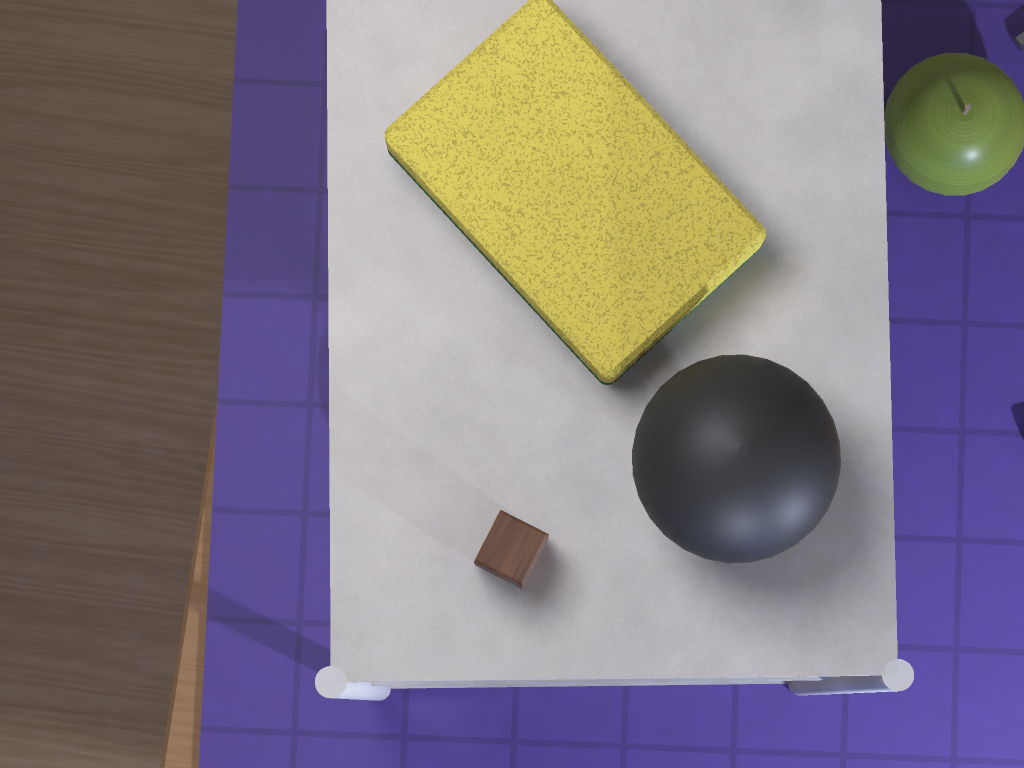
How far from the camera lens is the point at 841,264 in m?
1.035

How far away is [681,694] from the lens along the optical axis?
4.507ft

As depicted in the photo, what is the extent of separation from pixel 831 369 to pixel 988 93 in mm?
350

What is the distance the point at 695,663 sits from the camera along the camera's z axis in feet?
3.350

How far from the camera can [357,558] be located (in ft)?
3.362

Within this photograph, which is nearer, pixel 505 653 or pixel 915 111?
pixel 505 653

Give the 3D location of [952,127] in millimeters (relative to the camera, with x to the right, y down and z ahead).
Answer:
(190, -111, 1342)

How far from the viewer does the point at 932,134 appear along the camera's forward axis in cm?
134.4

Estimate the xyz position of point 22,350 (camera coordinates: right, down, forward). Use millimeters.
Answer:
(-331, -23, 2105)

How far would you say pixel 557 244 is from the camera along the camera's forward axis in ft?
3.308

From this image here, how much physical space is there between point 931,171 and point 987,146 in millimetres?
27

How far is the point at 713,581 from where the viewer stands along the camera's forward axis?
1.024 meters

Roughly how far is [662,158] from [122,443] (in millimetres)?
1137

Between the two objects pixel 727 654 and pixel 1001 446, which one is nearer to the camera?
pixel 727 654

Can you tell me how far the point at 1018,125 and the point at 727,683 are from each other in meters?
0.274

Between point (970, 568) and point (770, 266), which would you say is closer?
point (770, 266)

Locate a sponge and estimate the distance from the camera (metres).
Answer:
(574, 189), 1.010 metres

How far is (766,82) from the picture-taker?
1.041 meters
